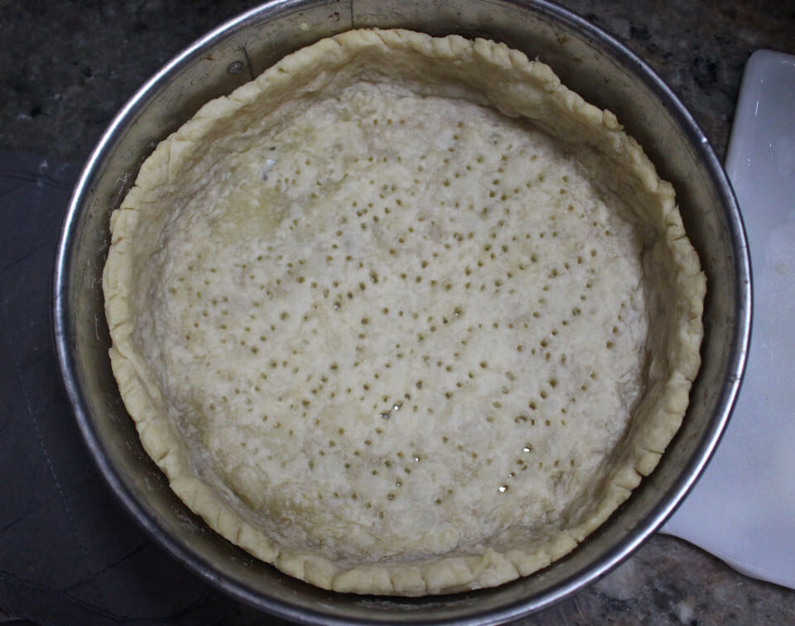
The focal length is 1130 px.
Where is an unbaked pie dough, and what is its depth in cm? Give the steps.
Position in the image: (402, 315)
Opposite edges: (103, 282), (696, 349)
Size in pixels = sqrt((696 - 103)^2 + (349 - 282)^2) = 597 px
Real size ≈ 23.2 cm
Distance from the camera = focal length * real size / size in pixels = 1130 * 23.2 / 597 = 43.9 cm
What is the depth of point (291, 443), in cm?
43.6
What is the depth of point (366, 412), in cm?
43.5
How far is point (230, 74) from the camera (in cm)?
45.0
